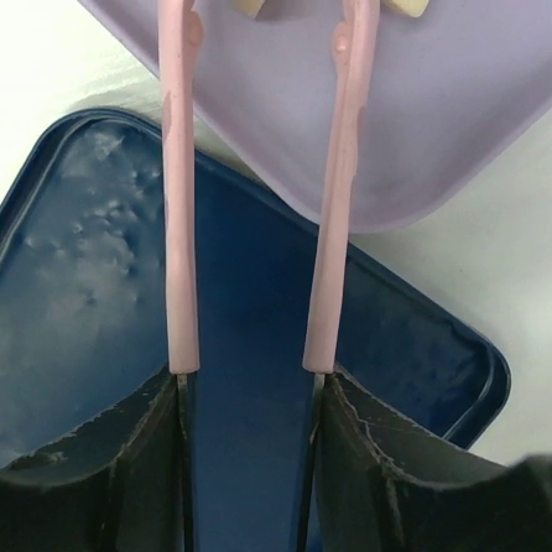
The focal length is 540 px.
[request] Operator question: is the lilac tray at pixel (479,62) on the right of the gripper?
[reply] Yes
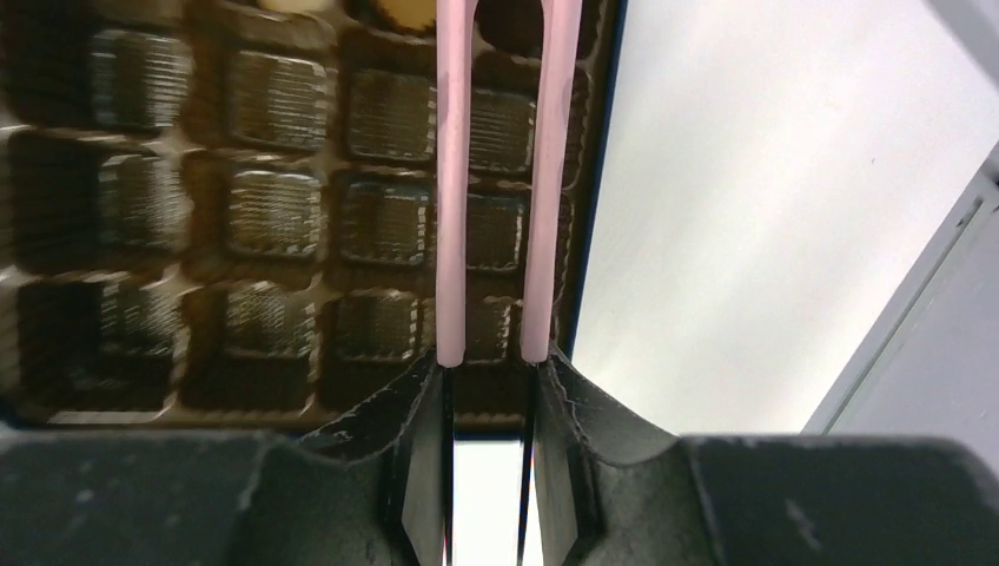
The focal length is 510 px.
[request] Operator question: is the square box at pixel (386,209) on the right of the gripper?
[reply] No
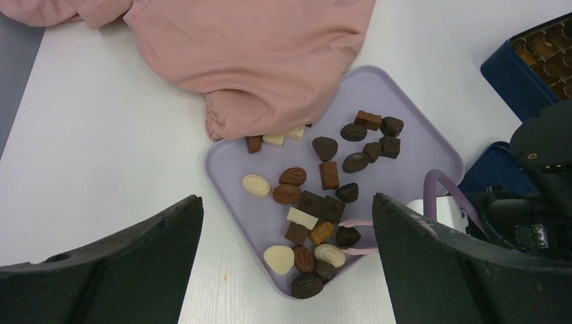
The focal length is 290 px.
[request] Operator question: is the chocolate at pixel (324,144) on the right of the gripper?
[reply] Yes
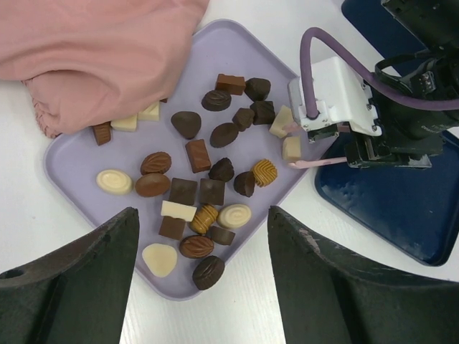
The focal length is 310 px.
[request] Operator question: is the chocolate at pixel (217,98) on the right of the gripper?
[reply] Yes
